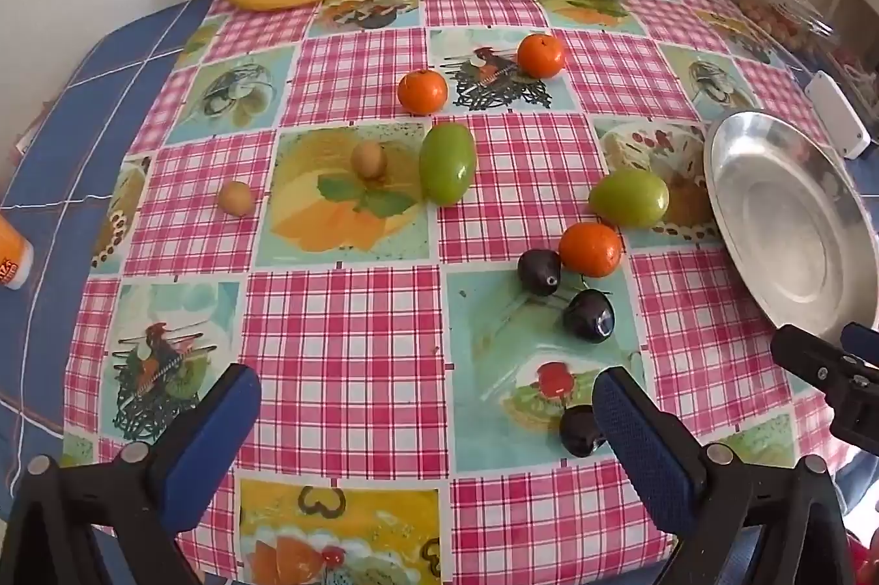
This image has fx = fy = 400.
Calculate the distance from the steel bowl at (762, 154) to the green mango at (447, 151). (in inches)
12.0
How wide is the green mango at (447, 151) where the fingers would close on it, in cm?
3.7
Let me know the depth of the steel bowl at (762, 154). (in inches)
10.5
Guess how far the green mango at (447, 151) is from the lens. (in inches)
9.5
